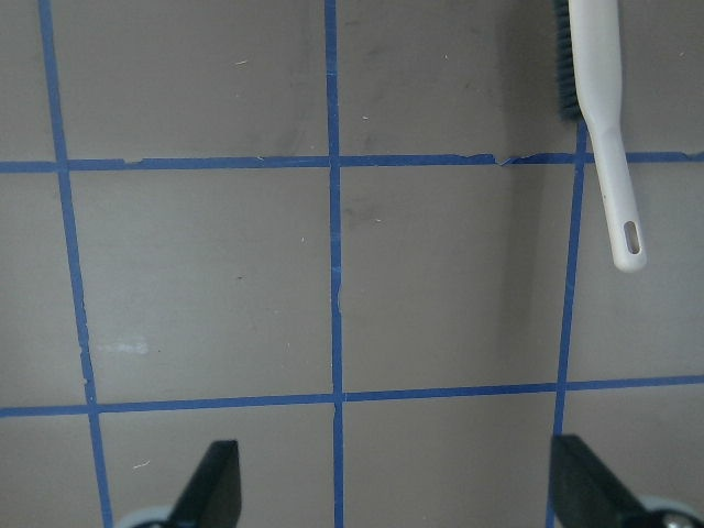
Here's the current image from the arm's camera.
how about the point at (194, 454), is it farther than 130 cm from the camera
(A) No
(B) Yes
=> A
how about the point at (388, 341), is it farther than 20 cm from the camera
(A) No
(B) Yes
=> B
how about the point at (540, 68), is it farther than 32 cm from the camera
(A) Yes
(B) No
=> A
how about the point at (352, 473), is it farther than 37 cm from the camera
(A) Yes
(B) No
=> A
how about the point at (190, 123), is it farther than 100 cm from the camera
(A) Yes
(B) No
=> B
